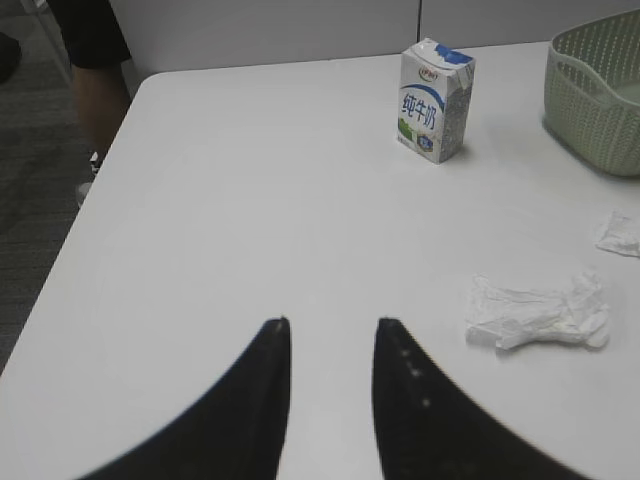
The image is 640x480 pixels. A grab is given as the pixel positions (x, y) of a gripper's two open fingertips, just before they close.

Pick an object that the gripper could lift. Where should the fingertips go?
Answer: [[518, 278], [543, 359]]

